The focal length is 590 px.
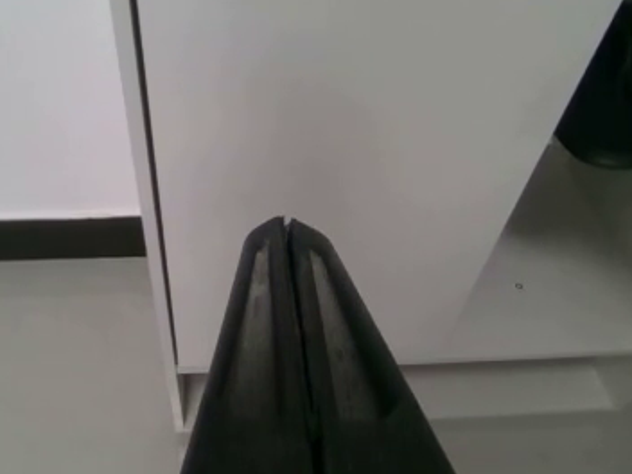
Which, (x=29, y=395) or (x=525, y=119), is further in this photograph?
(x=29, y=395)

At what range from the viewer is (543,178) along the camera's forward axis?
65.8 cm

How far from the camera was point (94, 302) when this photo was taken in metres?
0.617

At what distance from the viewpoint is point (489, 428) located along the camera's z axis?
617 mm

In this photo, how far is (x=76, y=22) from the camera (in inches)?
18.45

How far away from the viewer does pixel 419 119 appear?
31.4 centimetres

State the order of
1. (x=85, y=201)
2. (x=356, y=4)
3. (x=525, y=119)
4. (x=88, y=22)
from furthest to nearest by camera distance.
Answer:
(x=85, y=201) → (x=88, y=22) → (x=525, y=119) → (x=356, y=4)

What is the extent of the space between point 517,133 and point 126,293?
17.84 inches

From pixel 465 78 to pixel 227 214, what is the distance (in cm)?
14.5

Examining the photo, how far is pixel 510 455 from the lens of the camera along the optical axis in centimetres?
60.2

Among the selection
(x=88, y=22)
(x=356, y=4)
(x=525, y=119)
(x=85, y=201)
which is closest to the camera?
(x=356, y=4)

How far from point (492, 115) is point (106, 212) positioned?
0.431 meters

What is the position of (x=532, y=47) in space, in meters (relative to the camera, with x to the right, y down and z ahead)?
(0.101, -0.090, 0.295)

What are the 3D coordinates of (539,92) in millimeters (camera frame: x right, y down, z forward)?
(112, -73, 315)

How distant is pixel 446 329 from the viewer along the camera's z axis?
0.470m

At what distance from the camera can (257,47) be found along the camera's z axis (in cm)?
26.6

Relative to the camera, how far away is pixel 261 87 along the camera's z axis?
28.0 cm

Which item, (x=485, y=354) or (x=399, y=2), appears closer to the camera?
(x=399, y=2)

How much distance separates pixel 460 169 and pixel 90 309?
17.33 inches

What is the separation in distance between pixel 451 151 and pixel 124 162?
1.177 ft

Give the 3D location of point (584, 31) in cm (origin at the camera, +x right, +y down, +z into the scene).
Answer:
(12.4, -9.6, 29.3)

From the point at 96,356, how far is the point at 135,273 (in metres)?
0.109

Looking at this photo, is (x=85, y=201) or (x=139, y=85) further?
(x=85, y=201)
